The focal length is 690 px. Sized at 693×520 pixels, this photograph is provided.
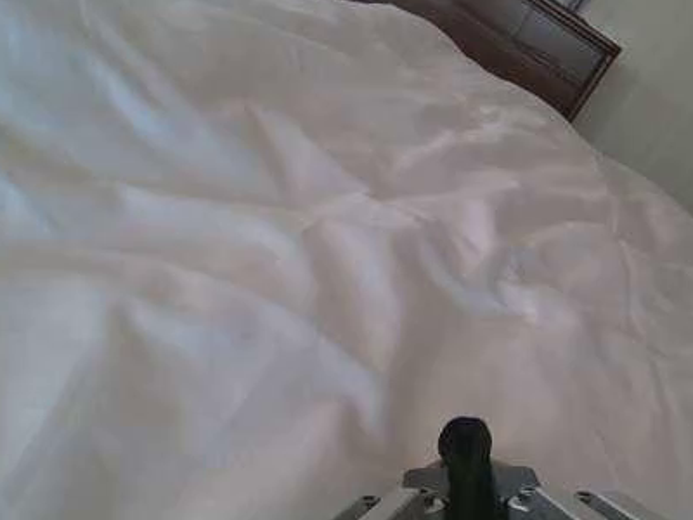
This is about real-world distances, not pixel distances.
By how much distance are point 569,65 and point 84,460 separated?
9.666ft

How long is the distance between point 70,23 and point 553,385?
26.5 centimetres

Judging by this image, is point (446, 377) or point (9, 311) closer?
point (9, 311)

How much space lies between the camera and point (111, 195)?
278 millimetres

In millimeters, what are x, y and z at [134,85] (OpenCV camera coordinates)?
(-94, -77, 327)

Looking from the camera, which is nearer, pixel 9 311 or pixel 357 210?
pixel 9 311

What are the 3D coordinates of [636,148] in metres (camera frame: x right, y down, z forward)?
(1.417, -0.550, 3.259)

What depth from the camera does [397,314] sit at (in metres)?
0.279

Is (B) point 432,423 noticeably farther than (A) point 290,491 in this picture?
Yes

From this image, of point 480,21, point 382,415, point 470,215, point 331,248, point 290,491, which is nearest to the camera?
point 290,491

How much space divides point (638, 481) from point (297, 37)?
1.492 ft

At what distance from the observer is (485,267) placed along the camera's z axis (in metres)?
0.372

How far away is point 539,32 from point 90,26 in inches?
108.60

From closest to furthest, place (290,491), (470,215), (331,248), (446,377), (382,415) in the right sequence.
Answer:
(290,491) → (382,415) → (446,377) → (331,248) → (470,215)

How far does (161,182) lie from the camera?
0.307 m

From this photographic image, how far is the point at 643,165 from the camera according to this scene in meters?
3.270

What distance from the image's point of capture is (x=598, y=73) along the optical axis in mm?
2791

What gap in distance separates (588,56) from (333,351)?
286.0cm

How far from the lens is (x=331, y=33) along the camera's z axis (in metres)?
0.708

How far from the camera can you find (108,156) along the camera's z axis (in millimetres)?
296

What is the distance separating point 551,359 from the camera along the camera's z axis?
318 mm

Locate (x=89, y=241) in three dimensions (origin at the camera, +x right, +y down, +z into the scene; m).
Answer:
(-0.088, -0.006, 0.250)

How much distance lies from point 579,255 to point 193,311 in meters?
0.371
